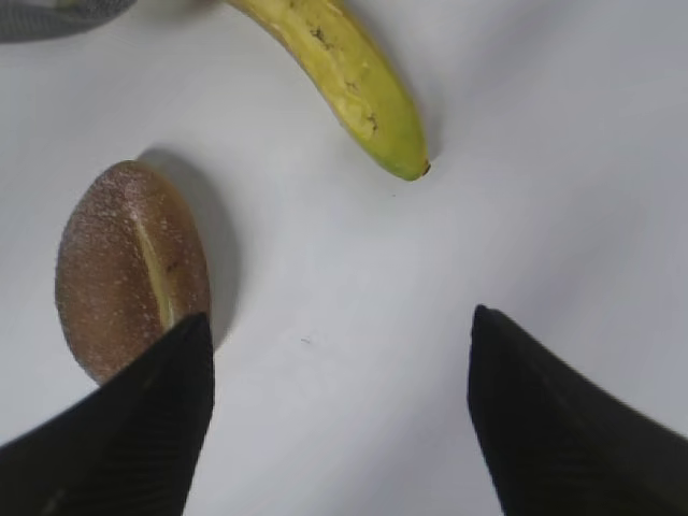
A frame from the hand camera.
* **finger alignment to the banana at (x=318, y=31) (mm; use signs: + is right and up):** -7, 59
* **left or right from the gripper to the bread at (x=132, y=271):** left
* **the bread at (x=132, y=271) ahead of fingertips along the approach axis (mm):** 115
